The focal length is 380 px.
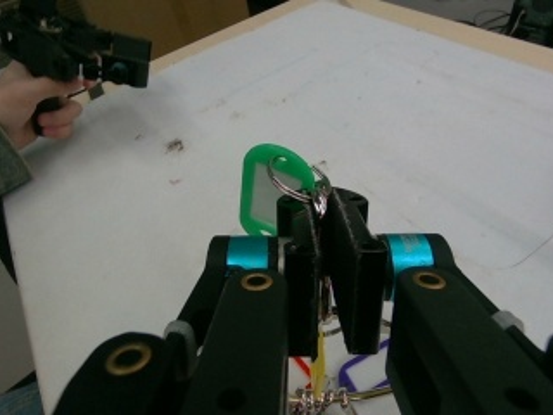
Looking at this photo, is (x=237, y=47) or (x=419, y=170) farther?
(x=237, y=47)

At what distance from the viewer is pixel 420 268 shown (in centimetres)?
7.3

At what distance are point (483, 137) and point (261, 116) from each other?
21.1 cm

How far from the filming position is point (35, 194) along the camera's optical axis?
1.201 feet

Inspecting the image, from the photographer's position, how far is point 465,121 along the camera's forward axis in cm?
33.7

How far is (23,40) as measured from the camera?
31.7cm

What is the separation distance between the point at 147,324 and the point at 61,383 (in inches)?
2.37

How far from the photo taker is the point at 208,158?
14.32 inches

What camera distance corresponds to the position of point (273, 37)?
1.724 ft

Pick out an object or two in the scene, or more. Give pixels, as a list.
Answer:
- green tag (265, 191)

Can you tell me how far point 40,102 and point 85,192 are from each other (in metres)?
0.097

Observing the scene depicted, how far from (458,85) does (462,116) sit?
0.177ft

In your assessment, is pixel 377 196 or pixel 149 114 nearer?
pixel 377 196

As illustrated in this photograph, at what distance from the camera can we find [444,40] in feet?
1.456

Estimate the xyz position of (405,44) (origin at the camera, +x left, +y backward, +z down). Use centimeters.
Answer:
(-15.6, -45.3, -19.8)

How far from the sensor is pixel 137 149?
0.391 metres

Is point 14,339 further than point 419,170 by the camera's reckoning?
Yes

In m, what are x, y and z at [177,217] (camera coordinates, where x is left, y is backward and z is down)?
(0.084, -0.317, 0.008)
